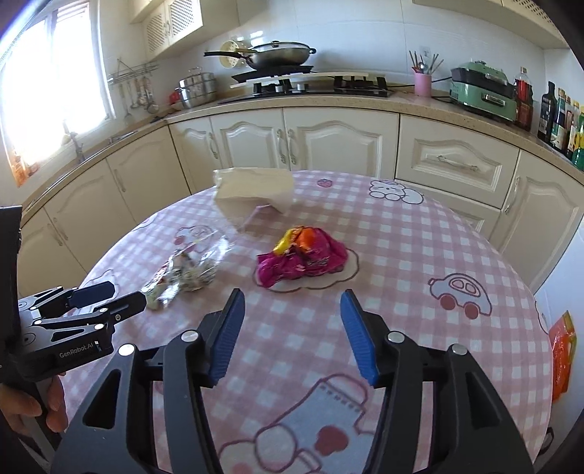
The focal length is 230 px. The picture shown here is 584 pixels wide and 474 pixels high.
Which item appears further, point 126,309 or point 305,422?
point 126,309

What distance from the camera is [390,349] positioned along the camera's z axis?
0.070 m

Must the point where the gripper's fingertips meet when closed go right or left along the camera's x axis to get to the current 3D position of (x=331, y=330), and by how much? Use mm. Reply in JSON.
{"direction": "right", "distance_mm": 30}

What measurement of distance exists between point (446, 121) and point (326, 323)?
0.645m

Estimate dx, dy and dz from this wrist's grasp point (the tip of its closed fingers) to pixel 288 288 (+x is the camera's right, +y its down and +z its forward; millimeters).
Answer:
(-4, 8, 65)

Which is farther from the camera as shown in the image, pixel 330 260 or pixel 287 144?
pixel 287 144

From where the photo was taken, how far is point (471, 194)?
1.779 feet

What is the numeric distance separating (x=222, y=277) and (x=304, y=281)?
0.264 feet

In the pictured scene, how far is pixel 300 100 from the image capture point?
2.166 ft

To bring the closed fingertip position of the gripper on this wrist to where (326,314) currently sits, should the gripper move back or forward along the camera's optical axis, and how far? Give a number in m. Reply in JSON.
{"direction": "forward", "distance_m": 0.041}

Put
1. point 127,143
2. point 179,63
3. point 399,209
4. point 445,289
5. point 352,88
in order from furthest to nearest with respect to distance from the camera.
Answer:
point 179,63 > point 127,143 > point 352,88 > point 399,209 > point 445,289

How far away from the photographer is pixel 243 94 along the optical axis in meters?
1.327

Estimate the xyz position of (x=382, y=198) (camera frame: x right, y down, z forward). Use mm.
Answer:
(121, -52, 279)

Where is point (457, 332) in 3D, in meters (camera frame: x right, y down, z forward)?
(0.133, 0.076, 0.133)

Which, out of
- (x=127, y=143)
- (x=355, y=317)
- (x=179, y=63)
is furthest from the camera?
(x=179, y=63)

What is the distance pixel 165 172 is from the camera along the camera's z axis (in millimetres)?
1175

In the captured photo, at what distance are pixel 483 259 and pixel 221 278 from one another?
0.914 ft

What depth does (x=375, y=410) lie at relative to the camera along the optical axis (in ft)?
0.349

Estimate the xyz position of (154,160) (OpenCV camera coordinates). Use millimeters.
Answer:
(-789, -447, 1084)

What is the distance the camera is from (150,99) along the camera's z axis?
4.295ft

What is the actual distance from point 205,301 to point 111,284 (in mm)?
119

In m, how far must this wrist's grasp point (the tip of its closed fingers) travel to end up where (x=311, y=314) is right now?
0.051

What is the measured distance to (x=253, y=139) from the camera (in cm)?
87.2

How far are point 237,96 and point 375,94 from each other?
981 millimetres

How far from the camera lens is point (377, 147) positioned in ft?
2.096

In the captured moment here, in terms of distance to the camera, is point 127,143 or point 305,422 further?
point 127,143

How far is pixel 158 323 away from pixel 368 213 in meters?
0.259
